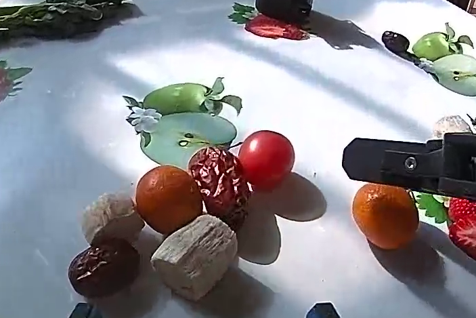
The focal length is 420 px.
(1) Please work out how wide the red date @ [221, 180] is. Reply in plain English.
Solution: For the red date @ [221, 180], the width is 0.9 inches.
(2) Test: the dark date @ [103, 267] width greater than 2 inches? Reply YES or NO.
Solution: NO.
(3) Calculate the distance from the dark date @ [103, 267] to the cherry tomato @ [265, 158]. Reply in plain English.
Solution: A string stretched from the dark date @ [103, 267] to the cherry tomato would measure 3.8 inches.
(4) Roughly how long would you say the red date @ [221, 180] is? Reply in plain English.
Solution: The maximum extent of the red date @ [221, 180] is roughly 1.7 inches.
